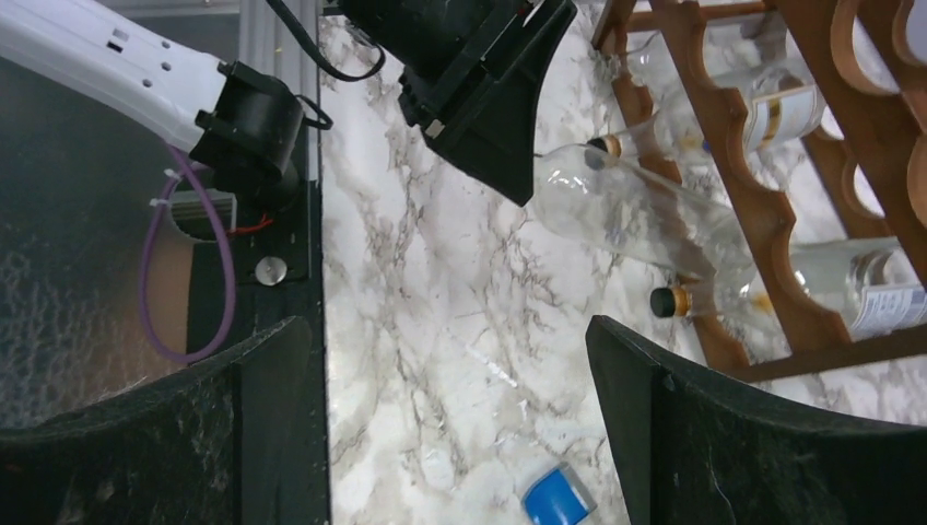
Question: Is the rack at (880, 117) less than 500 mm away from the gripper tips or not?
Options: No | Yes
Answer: Yes

